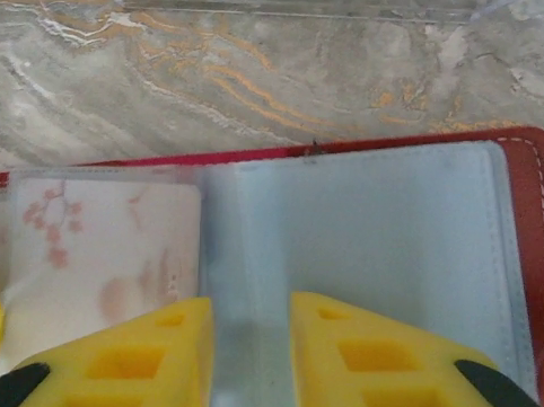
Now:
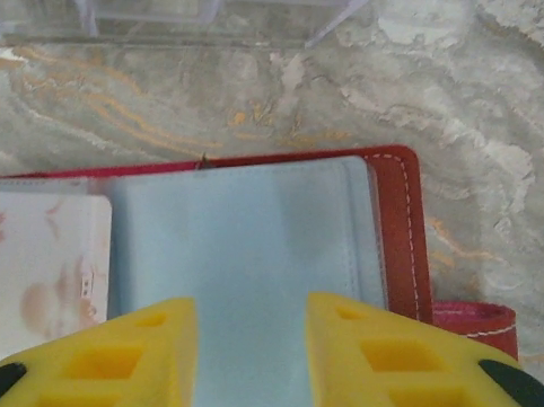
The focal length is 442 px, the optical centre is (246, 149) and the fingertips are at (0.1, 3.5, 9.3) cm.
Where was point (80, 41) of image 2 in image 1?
[206, 6]
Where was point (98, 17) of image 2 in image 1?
out of view
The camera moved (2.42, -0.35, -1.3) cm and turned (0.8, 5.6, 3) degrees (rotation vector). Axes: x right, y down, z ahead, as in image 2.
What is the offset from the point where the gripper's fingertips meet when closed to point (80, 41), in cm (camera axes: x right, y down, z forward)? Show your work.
In image 1: (206, 6)
Lens distortion: small
Corrected for the turn = (206, 6) rotated by (-0.8, -5.6, -3) degrees = (155, 14)
Parallax in x = 155 − 80 = 75 px
Pixels from centre = 155 − 246 = -91 px
Depth = (focal length × move right − pixels from centre × move ahead) / parallax = (442 × 2.42 − (-91) × (-1.3)) / 75 = (1069.64 − 118.3) / 75 = 951.34 / 75 = 12.7 cm
Right of the camera = (x − centre x) × depth / focal length = (80 − 246) × 12.7 / 442 = -4.8 cm
Down from the camera = (y − centre y) × depth / focal length = (41 − 149) × 12.7 / 442 = -3.1 cm
Offset = (right, down, depth) − fingertips = (-4.8, -3.1, 12.7) − (0.1, 3.5, 9.3) = (-4.9, -6.6, 3.4) cm
Is that point where the fingertips would close? no
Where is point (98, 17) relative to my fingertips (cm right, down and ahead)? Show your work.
In image 1: out of view, so can't triangulate
Depth by eye ≈ 11.3 cm
Right of the camera = (x − centre x) × depth / focal length = (98 − 246) × 11.3 / 442 = -3.8 cm
Down from the camera = (y − centre y) × depth / focal length = (17 − 149) × 11.3 / 442 = -3.4 cm
Offset = (right, down, depth) − fingertips = (-3.8, -3.4, 11.3) − (0.1, 3.5, 9.3) = (-3.9, -6.9, 2.0) cm
Is that point where the fingertips would close? no
